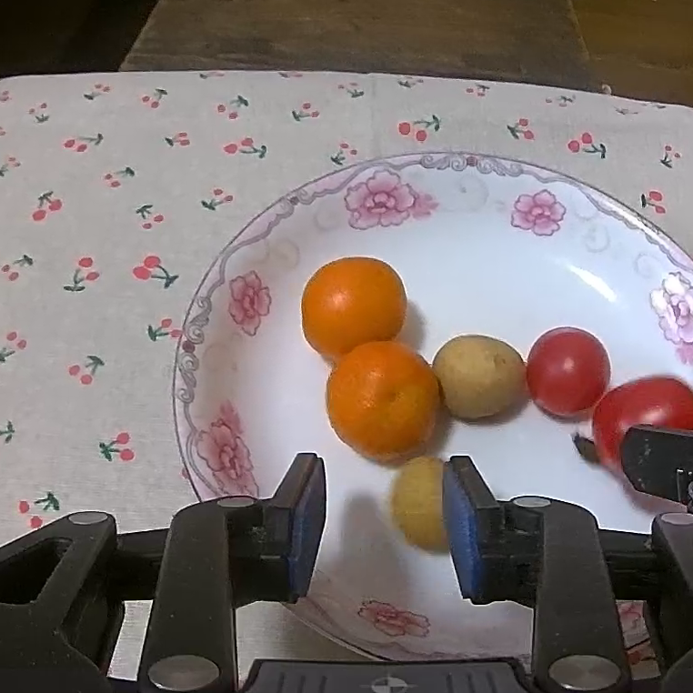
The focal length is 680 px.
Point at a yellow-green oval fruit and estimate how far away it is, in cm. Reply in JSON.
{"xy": [483, 376], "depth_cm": 20.5}
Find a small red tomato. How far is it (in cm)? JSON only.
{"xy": [569, 372], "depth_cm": 20.9}
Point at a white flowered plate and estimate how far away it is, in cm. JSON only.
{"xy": [504, 248], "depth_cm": 25.7}
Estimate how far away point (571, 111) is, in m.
0.318
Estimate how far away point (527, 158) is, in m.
0.304
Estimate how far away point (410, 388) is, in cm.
19.5
